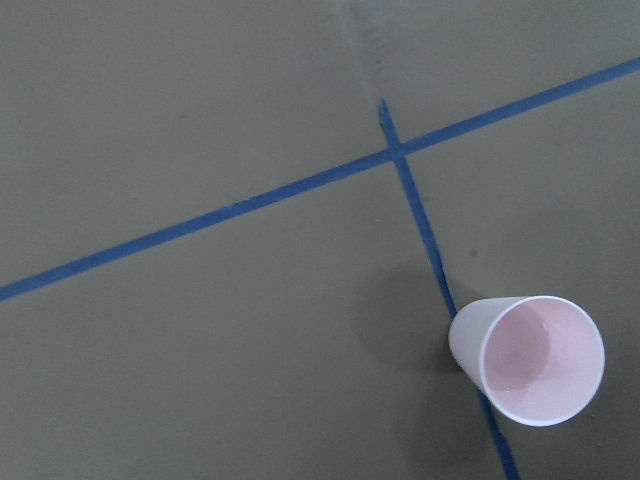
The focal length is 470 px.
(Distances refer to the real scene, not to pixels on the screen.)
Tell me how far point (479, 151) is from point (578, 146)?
7.7cm

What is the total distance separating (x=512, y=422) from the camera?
1.118ft

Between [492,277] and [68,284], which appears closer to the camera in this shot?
[68,284]

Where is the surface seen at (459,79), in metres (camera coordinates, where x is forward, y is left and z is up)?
(0.339, -0.101, 0.119)

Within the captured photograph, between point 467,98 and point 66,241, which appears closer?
point 66,241

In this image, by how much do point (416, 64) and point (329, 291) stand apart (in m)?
0.176

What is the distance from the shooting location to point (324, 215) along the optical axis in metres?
0.331

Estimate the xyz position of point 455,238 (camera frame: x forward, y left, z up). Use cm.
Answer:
(33.8, -9.8, 0.3)

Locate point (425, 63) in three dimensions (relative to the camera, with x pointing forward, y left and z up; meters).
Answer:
(0.338, -0.076, 0.130)

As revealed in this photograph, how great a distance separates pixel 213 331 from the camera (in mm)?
324

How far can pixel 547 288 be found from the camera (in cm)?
34.3

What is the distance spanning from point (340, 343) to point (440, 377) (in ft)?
0.253

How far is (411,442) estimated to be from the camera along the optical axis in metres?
0.334

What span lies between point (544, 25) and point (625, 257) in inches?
7.23

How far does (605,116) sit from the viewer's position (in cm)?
34.8

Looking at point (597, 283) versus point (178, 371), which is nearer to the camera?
point (178, 371)

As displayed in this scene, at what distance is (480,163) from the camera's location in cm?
34.0

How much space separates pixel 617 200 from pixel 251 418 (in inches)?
12.32

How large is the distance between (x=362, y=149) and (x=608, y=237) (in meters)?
0.196

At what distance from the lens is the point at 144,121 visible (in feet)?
1.056

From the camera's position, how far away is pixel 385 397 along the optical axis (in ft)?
1.093
